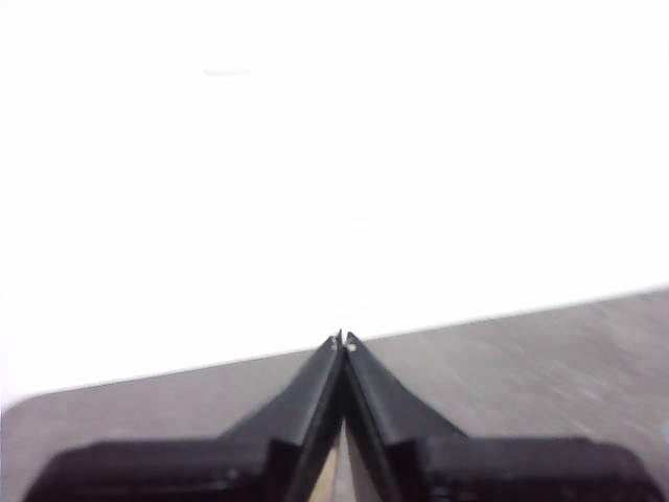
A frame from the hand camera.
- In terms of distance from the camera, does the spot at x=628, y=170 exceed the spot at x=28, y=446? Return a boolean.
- true
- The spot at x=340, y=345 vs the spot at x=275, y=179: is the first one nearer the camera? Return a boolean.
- true
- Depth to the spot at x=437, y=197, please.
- 804 mm
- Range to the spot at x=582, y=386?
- 685 mm
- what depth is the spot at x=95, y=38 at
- 618 mm
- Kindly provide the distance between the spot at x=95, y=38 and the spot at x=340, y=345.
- 664 mm
